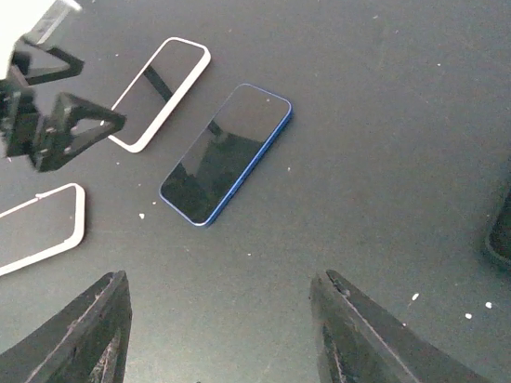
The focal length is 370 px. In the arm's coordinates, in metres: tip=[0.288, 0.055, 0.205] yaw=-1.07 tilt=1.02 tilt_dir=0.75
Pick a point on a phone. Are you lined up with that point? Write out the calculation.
Phone: at (237, 137)
Where the gripper would land if it went straight down: (322, 341)
Offset right in the image ≈ -0.055 m
Offset up in the image ≈ 0.181 m
Image right, in the arm's axes = (cos(yaw), sin(yaw)) = (cos(-1.07), sin(-1.07)) = (0.480, -0.877)
Image up, in the arm's axes = (-sin(yaw), cos(yaw)) = (0.877, 0.480)
Move = offset right * image right + offset up * image up = -0.055 * (0.480, -0.877) + 0.181 * (0.877, 0.480) = (0.132, 0.135) m
Target = tip + move = (0.288, 0.055) + (0.132, 0.135) = (0.420, 0.190) m
Length of the move = sqrt(0.132^2 + 0.135^2) = 0.189 m
Lined up (within 0.02 m)? 0.189 >= 0.02, so no
